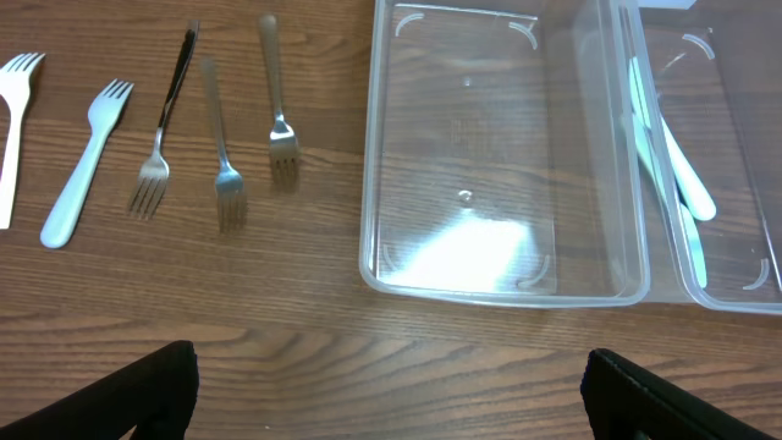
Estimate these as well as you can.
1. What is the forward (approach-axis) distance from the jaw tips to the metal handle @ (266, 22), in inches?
about 14.4 inches
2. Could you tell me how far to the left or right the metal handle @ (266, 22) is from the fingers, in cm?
12.4 centimeters left
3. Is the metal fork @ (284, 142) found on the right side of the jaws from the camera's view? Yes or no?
no
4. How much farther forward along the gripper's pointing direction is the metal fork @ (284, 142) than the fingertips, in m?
about 0.278 meters
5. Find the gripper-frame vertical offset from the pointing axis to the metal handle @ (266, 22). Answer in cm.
7.7 centimeters up
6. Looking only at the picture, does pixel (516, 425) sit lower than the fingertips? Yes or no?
yes
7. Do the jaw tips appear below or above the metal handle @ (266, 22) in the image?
below
